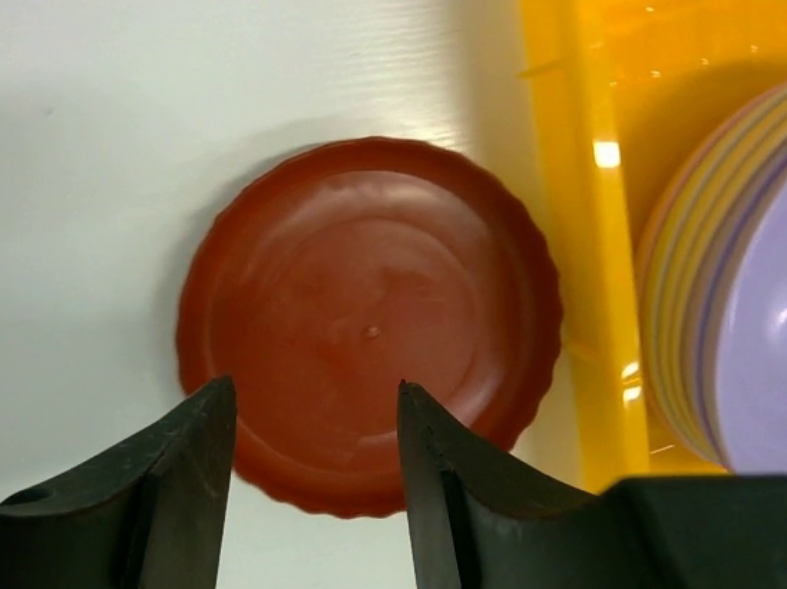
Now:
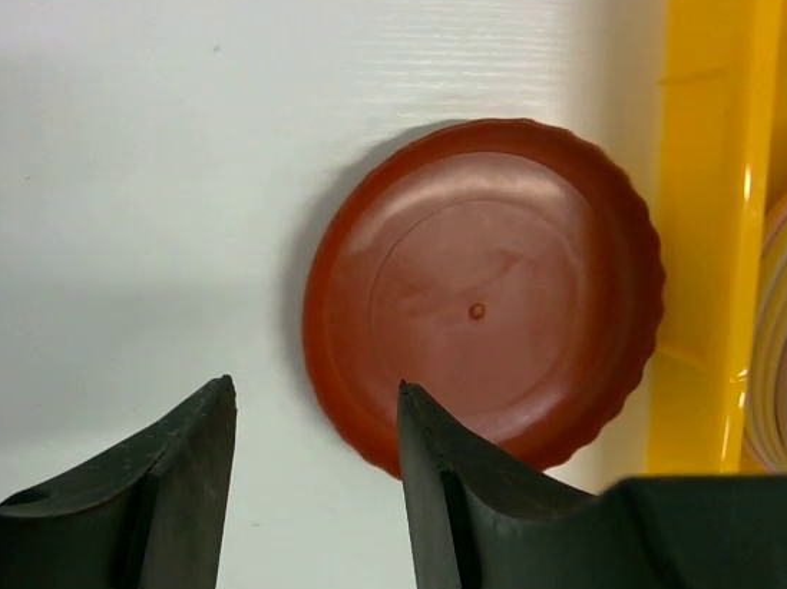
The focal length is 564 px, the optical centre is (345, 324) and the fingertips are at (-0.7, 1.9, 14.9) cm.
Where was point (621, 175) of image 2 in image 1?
[490, 178]
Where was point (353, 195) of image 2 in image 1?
[212, 232]
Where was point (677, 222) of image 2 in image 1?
[561, 218]
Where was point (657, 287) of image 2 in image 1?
[553, 286]
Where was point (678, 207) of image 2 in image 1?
[559, 202]
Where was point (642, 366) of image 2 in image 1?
[552, 368]
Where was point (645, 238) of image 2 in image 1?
[531, 238]
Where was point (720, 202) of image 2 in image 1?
[582, 195]
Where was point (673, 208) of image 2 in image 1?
[556, 204]
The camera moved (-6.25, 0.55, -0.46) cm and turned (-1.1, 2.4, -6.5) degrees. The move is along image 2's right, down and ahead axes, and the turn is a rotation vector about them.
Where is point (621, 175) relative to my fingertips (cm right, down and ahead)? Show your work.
Match in image 1: (490, 178)
Lens distortion: small
Without the rotation = (490, 178) rotated by (1.1, -2.4, 6.5) degrees = (482, 184)
Disparity in x = 482 − 621 = -139 px
Pixels from centre = 482 − 345 = 137 px
Depth = (focal length × move right − pixels from centre × move ahead) ÷ disparity = (564 × (-6.25) − 137 × (-0.46)) ÷ (-139) = (-3525 − (-63.02)) ÷ (-139) = -3461.98 ÷ (-139) = 24.9 cm
Right of the camera ≈ 12.3 cm
Down from the camera ≈ -6.7 cm
Offset = (right, down, depth) − fingertips = (12.3, -6.7, 24.9) − (-0.7, 1.9, 14.9) = (13.0, -8.6, 10.0) cm
Would closing now pinch that exact spot? no
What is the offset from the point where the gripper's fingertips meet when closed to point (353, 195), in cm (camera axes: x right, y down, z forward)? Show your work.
Match in image 1: (212, 232)
Lens distortion: small
Without the rotation = (212, 232) rotated by (1.1, -2.4, 6.5) degrees = (198, 204)
Disparity in x = 198 − 353 = -155 px
Pixels from centre = 198 − 345 = -147 px
Depth = (focal length × move right − pixels from centre × move ahead) ÷ disparity = (564 × (-6.25) − (-147) × (-0.46)) ÷ (-155) = (-3525 − 67.62) ÷ (-155) = -3592.62 ÷ (-155) = 23.2 cm
Right of the camera = (x − centre x) × depth ÷ focal length = (353 − 345) × 23.2 ÷ 564 = 0.3 cm
Down from the camera = (y − centre y) × depth ÷ focal length = (195 − 324) × 23.2 ÷ 564 = -5.3 cm
Offset = (right, down, depth) − fingertips = (0.3, -5.3, 23.2) − (-0.7, 1.9, 14.9) = (1.0, -7.2, 8.3) cm
Would closing now pinch that exact spot? no
